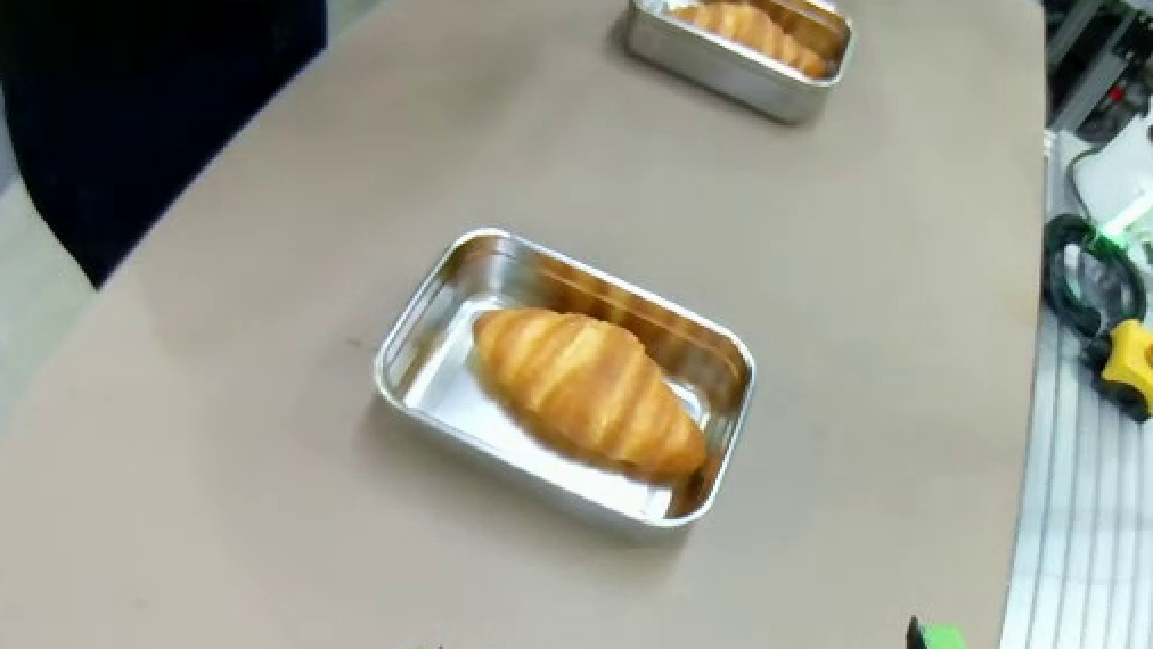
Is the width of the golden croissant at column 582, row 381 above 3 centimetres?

Yes.

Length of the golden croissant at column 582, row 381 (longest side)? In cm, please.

Approx. 12.9 centimetres.

